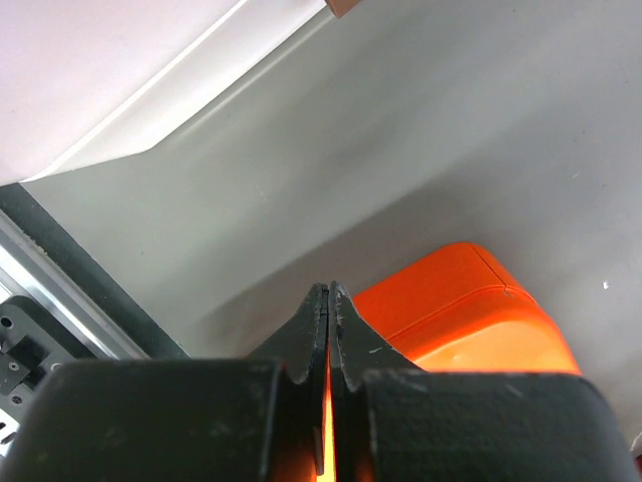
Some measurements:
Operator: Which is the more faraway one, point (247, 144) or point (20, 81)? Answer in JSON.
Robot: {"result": "point (247, 144)"}
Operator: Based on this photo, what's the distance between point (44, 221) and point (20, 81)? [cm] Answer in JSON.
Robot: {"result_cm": 18}
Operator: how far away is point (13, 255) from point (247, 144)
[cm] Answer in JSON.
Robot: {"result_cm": 15}
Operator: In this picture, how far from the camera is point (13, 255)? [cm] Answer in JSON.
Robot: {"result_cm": 22}
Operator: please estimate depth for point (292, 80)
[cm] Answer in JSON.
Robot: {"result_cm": 18}
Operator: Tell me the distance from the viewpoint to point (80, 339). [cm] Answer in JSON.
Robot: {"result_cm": 24}
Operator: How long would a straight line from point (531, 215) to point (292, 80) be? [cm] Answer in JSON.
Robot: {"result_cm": 14}
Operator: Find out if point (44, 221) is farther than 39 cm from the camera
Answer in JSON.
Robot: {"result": false}
